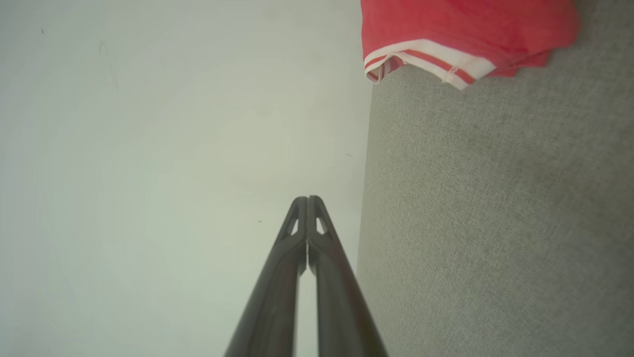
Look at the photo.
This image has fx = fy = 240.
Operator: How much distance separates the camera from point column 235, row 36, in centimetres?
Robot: about 48.0 cm
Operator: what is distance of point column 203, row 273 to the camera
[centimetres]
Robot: about 68.2 cm
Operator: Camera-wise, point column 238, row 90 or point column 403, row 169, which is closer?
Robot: point column 403, row 169
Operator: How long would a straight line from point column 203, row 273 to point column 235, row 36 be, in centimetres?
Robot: about 59.5 cm
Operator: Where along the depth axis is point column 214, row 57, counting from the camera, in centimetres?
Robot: about 49.2 cm
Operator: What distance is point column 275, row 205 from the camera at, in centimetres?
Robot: about 62.5 cm
